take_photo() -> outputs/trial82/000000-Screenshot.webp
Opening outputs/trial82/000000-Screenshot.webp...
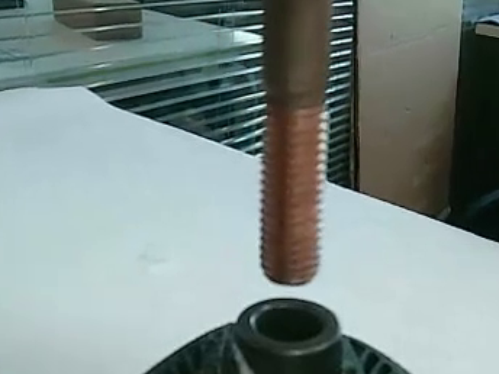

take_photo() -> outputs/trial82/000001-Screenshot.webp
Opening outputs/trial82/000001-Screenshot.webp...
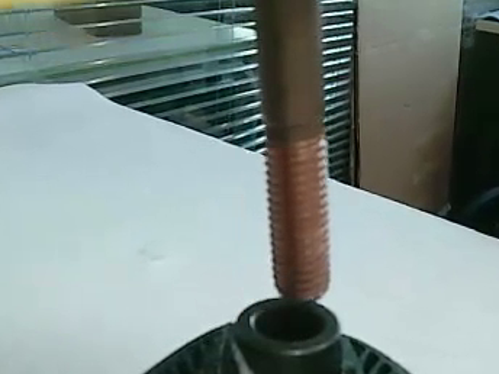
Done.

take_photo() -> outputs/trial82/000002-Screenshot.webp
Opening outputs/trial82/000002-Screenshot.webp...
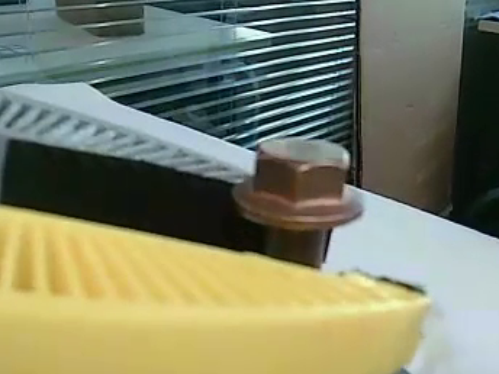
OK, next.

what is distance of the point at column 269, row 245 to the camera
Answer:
~0.099 metres
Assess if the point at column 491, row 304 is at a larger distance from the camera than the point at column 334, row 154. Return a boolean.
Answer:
true
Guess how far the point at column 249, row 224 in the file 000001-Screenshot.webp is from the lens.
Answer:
~0.465 metres
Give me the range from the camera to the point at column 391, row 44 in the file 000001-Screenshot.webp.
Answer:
~1.145 metres
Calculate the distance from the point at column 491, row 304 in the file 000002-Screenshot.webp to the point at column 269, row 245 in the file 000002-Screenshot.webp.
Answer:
~0.320 metres
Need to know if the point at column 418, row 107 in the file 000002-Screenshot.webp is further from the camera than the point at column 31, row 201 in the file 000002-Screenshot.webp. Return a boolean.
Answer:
true
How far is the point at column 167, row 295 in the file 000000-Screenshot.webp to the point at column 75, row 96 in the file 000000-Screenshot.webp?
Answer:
~0.392 metres
